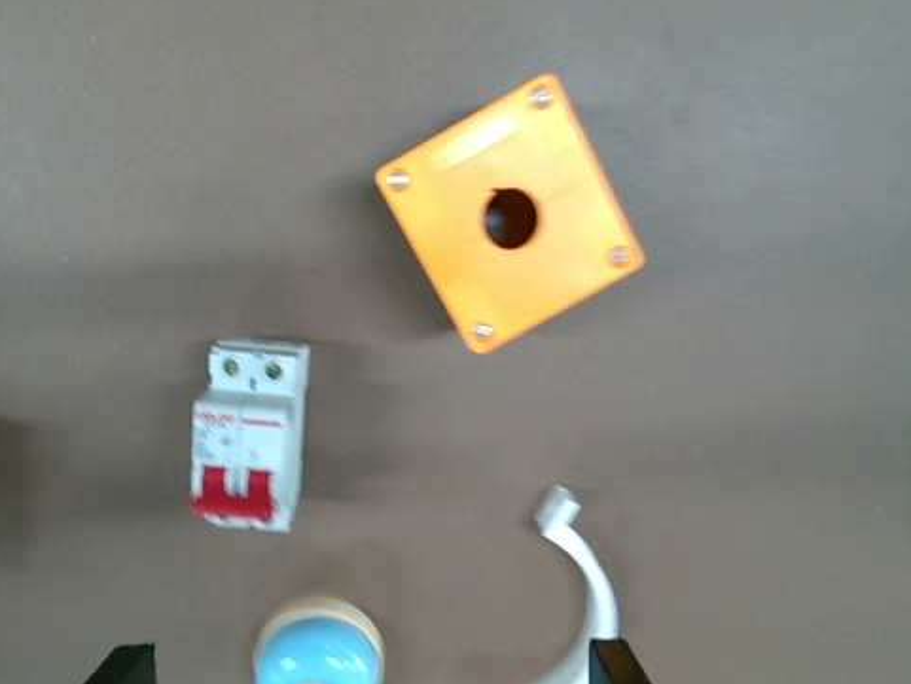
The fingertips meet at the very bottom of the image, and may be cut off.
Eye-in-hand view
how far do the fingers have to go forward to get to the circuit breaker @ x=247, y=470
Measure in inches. I'd say 5.0 in.
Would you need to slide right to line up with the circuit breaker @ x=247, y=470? No.
